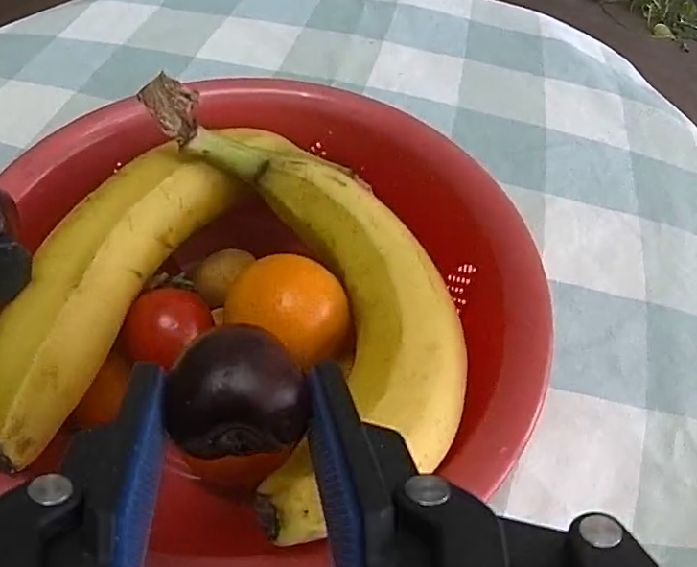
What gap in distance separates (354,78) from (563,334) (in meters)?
0.189

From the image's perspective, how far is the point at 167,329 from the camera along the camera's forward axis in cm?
16.5

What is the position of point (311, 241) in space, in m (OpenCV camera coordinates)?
(-0.012, -0.014, 0.194)

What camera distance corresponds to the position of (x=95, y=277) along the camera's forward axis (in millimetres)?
150

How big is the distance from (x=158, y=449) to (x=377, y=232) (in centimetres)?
10.3

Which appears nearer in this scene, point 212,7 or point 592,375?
point 592,375

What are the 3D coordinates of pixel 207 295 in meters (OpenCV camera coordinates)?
(-0.049, 0.004, 0.201)

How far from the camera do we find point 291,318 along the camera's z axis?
168 mm

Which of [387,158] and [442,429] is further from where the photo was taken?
[387,158]

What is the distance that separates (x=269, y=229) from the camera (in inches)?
8.66

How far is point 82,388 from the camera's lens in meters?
0.143

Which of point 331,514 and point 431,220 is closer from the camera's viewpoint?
point 331,514

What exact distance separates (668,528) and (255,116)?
0.758ft

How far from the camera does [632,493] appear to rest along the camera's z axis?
193 millimetres

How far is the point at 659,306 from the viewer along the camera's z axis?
0.244 metres

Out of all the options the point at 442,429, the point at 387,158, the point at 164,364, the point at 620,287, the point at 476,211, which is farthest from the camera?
the point at 620,287

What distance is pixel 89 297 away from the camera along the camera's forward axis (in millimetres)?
146

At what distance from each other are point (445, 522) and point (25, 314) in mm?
115

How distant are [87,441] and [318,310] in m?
0.090

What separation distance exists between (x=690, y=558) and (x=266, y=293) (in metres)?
0.187

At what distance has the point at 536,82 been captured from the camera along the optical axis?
1.114 feet

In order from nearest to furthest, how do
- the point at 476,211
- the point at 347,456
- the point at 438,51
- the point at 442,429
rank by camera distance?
the point at 347,456, the point at 442,429, the point at 476,211, the point at 438,51

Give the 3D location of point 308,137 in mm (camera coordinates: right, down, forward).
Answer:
(-16, -59, 232)
